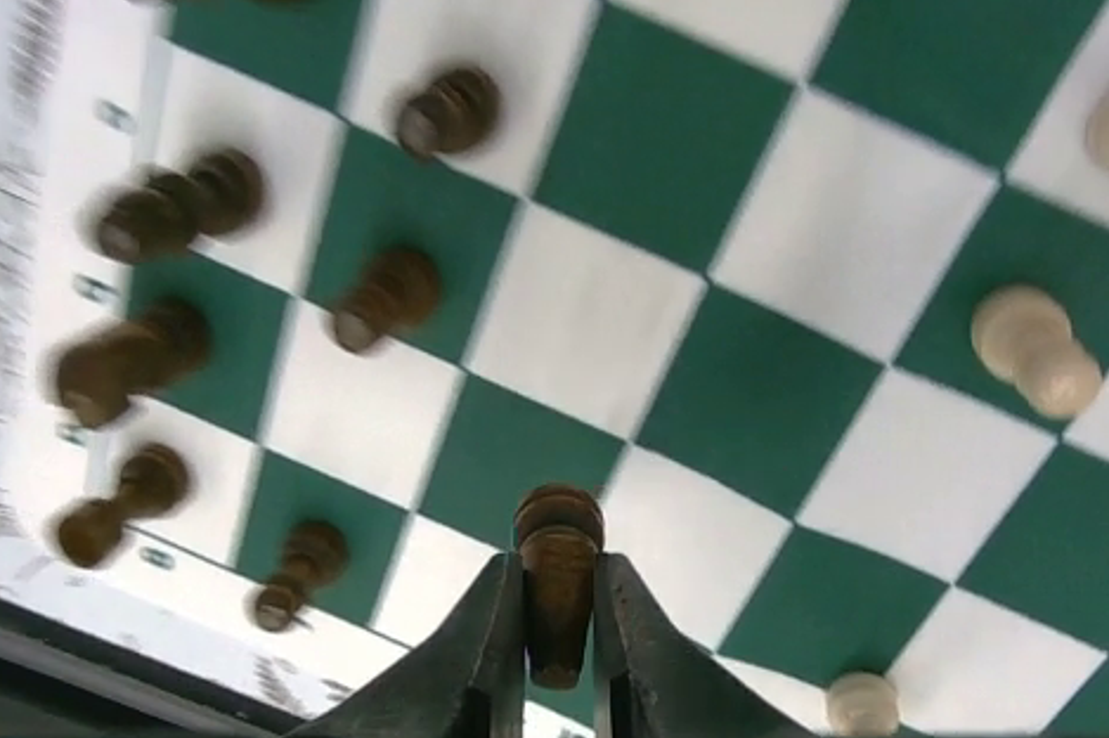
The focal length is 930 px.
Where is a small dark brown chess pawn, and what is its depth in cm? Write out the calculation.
Location: (154, 486)
Edges: (66, 559), (181, 456)
Apparent size = √((181 − 66)² + (559 − 456)²) = 154 px
Physical size ≈ 3.4 cm
Distance = focal length × physical size ÷ apparent size = 930 × 3.4 ÷ 154 = 20.5 cm
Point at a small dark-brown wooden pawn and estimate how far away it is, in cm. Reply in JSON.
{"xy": [396, 292], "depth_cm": 16.9}
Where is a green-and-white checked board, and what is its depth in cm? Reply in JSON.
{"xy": [795, 102], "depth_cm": 15.7}
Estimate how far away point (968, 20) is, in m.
0.147
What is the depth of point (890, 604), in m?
0.197
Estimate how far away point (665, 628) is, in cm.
11.1
